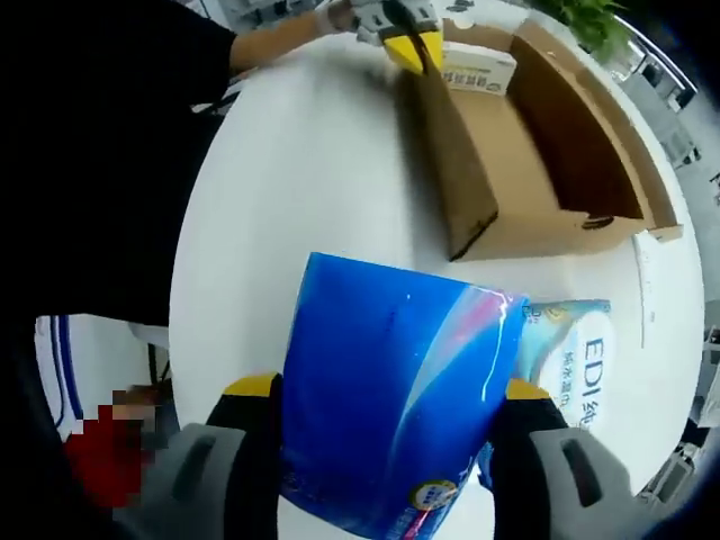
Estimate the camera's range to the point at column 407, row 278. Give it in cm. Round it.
9cm
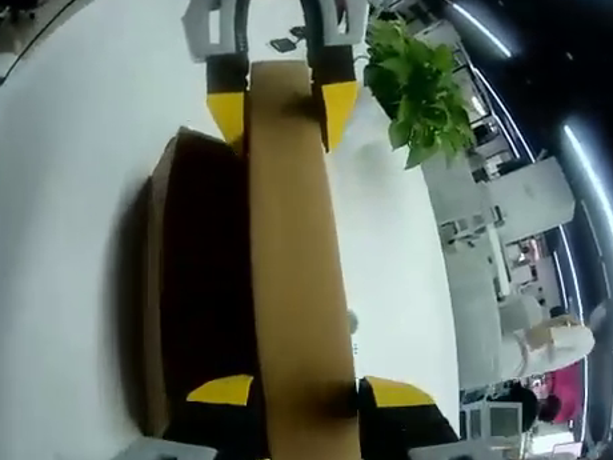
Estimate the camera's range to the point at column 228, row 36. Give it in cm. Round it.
12cm
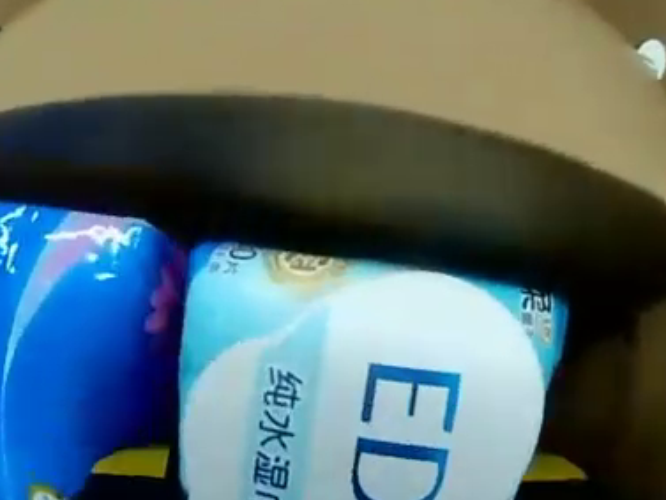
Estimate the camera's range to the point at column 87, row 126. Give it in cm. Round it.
6cm
